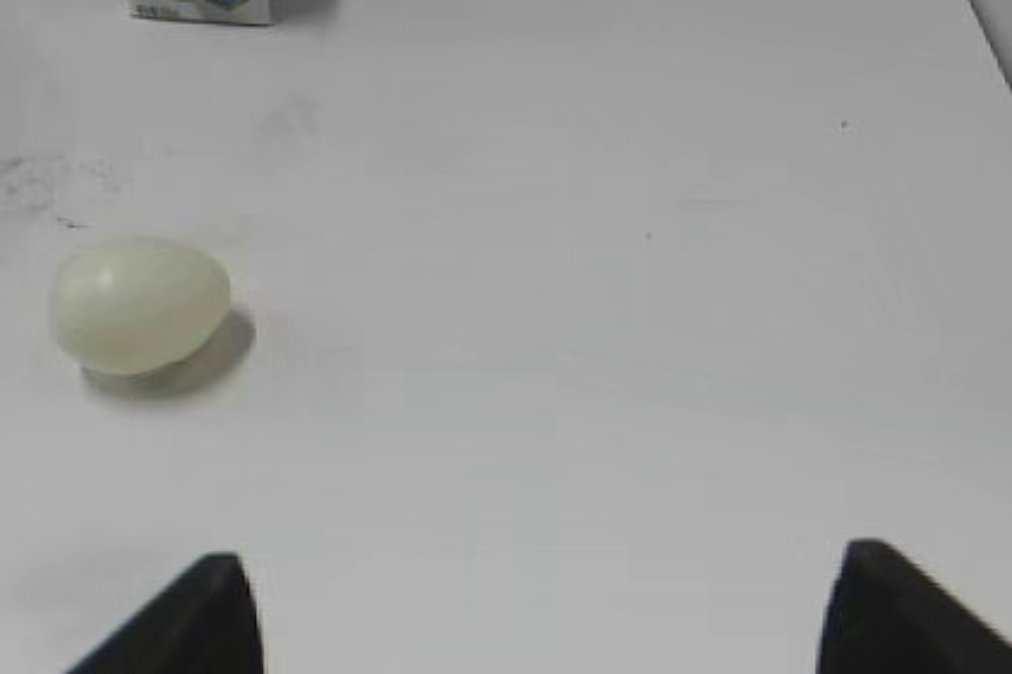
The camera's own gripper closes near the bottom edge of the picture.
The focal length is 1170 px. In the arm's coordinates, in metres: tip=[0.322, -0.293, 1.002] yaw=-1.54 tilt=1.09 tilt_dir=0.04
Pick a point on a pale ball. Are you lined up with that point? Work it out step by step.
Pale ball: pixel (140, 305)
Spot straight below the gripper: below the image
Offset right in the image ≈ -0.133 m
Offset up in the image ≈ 0.209 m
Image right, in the arm's axes = (cos(yaw), sin(yaw)) = (cos(-1.54), sin(-1.54)) = (0.031, -1.000)
Image up, in the arm's axes = (-sin(yaw), cos(yaw)) = (1.000, 0.031)
Move = offset right × image right + offset up × image up = -0.133 × (0.031, -1.000) + 0.209 × (1.000, 0.031) = (0.205, 0.139) m
New position = tip + move = (0.322, -0.293) + (0.205, 0.139) = (0.527, -0.154) m
Length of the move = √(0.205² + 0.139²) = 0.248 m
Lined up (within 0.02 m)? 0.248 ≥ 0.02, so no
